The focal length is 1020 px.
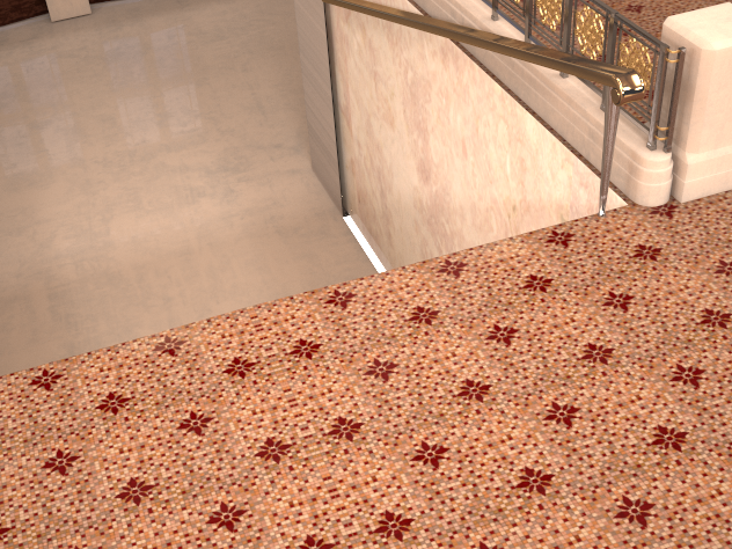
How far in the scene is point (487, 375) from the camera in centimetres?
431

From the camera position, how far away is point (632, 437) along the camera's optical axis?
157 inches

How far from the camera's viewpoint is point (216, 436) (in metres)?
4.12

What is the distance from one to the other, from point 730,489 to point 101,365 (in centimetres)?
266

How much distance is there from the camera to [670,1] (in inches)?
283

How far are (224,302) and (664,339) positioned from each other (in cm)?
590

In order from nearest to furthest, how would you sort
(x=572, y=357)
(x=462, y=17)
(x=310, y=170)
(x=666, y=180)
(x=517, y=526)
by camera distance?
(x=517, y=526) → (x=572, y=357) → (x=666, y=180) → (x=462, y=17) → (x=310, y=170)

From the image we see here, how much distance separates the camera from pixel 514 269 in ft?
16.1

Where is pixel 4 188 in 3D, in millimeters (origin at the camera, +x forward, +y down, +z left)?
(11729, -1003, 4204)

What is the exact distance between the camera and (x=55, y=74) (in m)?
14.1

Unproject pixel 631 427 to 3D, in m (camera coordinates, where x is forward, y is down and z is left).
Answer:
(4.02, 0.60, -1.04)

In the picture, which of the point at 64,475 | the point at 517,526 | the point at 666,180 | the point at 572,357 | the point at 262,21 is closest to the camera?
the point at 517,526

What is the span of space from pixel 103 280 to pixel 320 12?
132 inches

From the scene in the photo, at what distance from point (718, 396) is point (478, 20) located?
3279mm

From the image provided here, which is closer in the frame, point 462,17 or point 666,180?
point 666,180

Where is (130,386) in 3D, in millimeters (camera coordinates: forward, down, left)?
(4393, 489, 1032)

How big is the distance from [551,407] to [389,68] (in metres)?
4.74

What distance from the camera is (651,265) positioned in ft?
15.9

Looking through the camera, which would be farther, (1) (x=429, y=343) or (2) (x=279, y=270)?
(2) (x=279, y=270)

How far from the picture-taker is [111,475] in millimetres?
3975

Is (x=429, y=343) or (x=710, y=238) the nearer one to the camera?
(x=429, y=343)

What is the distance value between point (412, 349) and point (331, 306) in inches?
19.4

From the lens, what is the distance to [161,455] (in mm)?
4047
